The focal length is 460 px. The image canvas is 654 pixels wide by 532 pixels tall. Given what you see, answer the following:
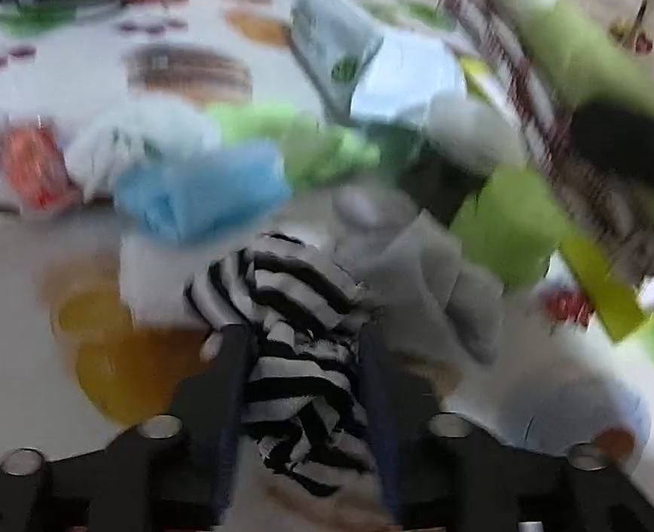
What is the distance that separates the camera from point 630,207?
10.6 cm

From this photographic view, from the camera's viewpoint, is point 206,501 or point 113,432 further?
point 113,432

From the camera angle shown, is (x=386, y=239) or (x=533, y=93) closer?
(x=533, y=93)

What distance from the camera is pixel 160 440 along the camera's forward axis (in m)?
0.07

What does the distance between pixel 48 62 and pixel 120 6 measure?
12.4 cm

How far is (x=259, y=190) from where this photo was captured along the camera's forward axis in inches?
8.47

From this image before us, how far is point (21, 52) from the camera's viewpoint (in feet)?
0.90

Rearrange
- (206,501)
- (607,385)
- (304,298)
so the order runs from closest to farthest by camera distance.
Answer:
(206,501) < (304,298) < (607,385)

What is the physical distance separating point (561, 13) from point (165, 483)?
0.14 meters

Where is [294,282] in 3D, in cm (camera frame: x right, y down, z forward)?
(-0.9, 0.5, 13.2)

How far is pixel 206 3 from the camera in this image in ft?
1.30

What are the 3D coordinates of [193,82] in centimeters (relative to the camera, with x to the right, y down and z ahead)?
(-9.4, -12.9, 30.1)

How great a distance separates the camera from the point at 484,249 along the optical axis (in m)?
0.22

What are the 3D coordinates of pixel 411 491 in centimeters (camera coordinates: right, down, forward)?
(1.4, 3.8, 7.0)

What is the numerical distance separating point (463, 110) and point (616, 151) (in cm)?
17.3

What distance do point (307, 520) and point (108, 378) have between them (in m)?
0.09

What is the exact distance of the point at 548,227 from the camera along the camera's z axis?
21.1 cm

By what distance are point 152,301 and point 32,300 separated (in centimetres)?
5.9

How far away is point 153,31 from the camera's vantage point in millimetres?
336

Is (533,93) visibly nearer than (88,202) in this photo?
Yes

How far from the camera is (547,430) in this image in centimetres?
20.9

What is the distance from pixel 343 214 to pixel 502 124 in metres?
0.14

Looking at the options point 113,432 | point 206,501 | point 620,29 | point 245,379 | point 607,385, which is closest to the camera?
point 206,501
